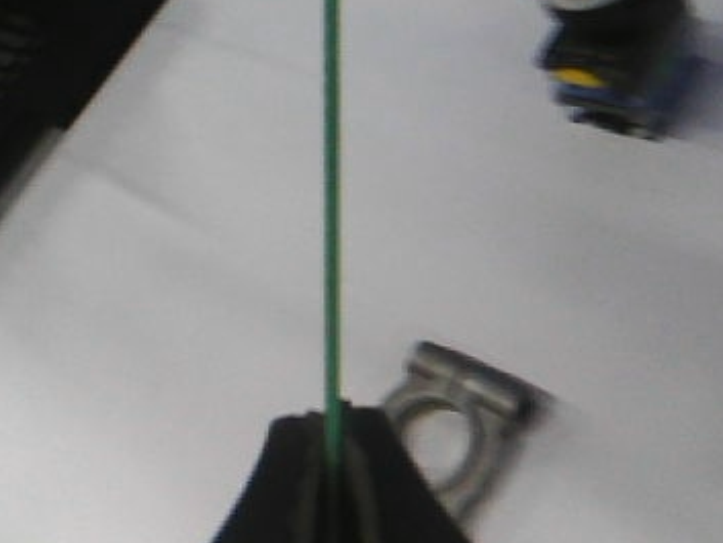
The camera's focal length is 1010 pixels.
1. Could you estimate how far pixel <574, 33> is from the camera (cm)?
28.2
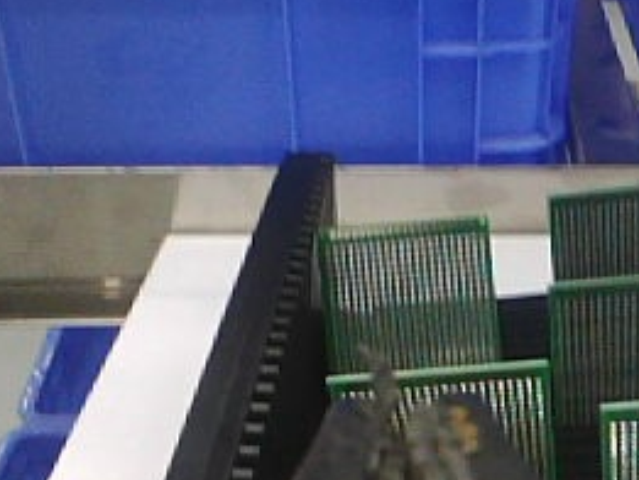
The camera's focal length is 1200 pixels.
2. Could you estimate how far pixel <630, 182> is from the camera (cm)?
60.4
